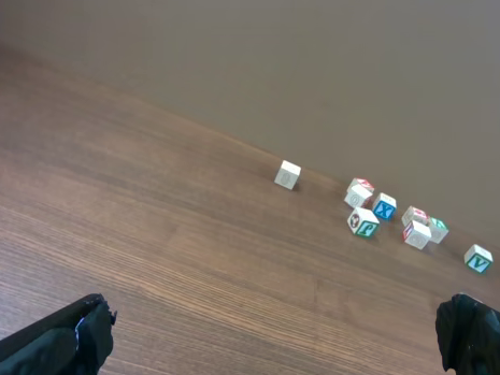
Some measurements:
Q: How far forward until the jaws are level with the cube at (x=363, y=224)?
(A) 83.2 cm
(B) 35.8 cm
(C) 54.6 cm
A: (B) 35.8 cm
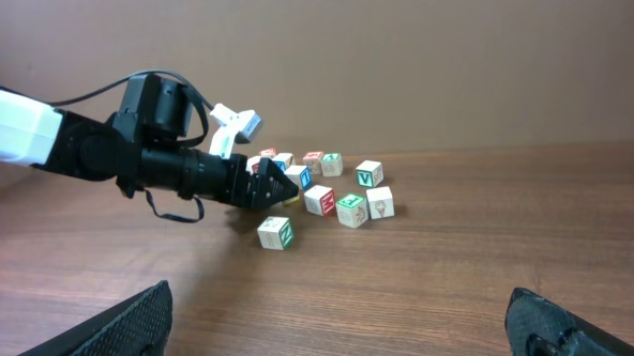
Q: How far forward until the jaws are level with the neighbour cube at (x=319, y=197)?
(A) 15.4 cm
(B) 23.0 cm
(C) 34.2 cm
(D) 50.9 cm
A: (C) 34.2 cm
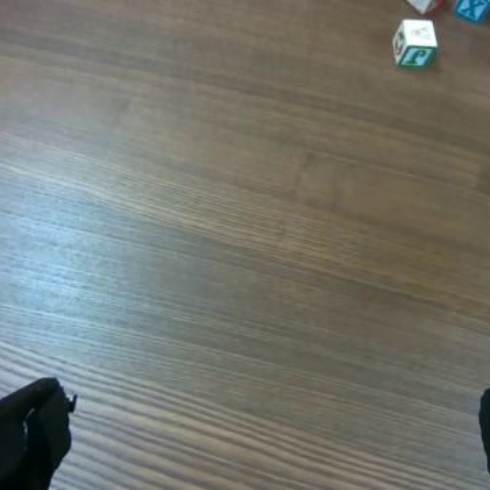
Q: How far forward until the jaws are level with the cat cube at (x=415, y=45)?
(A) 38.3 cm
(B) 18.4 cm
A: (A) 38.3 cm
